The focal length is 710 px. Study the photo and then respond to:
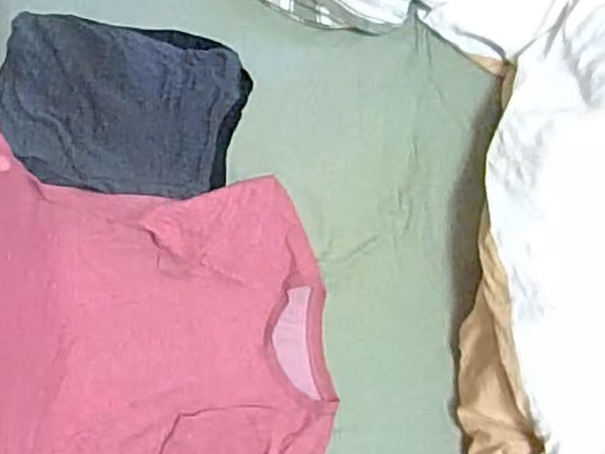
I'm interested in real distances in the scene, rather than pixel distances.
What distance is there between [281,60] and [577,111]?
16.09 inches

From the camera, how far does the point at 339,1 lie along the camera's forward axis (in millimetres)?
1092

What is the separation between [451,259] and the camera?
1.12 m

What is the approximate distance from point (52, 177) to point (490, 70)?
2.292 ft

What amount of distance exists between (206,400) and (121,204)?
0.30 m

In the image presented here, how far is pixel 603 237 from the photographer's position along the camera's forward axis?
93.4cm

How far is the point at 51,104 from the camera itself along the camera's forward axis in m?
0.97

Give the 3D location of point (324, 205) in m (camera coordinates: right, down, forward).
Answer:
(0.026, -0.036, 1.095)

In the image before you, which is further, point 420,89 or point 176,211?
point 420,89

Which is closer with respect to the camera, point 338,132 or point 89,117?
point 89,117

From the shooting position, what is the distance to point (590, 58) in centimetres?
101.2

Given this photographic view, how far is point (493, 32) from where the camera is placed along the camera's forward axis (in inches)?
44.87

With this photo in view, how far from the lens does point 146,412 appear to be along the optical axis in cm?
99.6

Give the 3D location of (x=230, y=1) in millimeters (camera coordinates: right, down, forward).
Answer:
(-118, -363, 1110)

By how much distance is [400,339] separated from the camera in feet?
3.61

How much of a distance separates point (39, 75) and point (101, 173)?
17.5 centimetres

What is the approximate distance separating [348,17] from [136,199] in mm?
436

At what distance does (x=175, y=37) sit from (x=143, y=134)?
17.0 cm

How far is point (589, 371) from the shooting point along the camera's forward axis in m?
0.95

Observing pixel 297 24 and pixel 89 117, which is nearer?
pixel 89 117

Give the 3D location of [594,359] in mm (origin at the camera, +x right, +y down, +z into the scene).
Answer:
(330, 152, 950)
